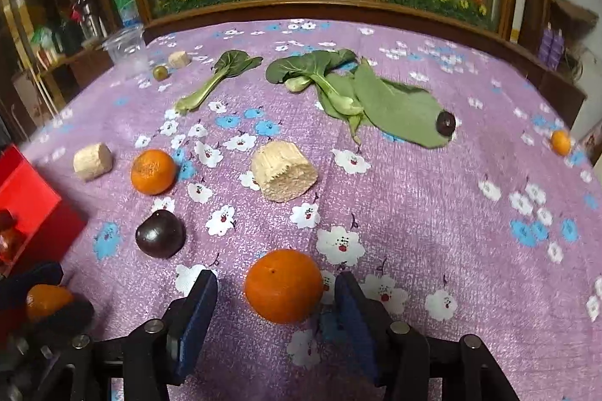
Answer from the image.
If the left and right halves of the photo were swapped, would the dark fruit located at column 161, row 236 end up in the left half?
(A) yes
(B) no
(B) no
Turn this picture through a full turn: is the dark fruit located at column 161, row 236 then on the left or right of it?
(A) right
(B) left
(B) left
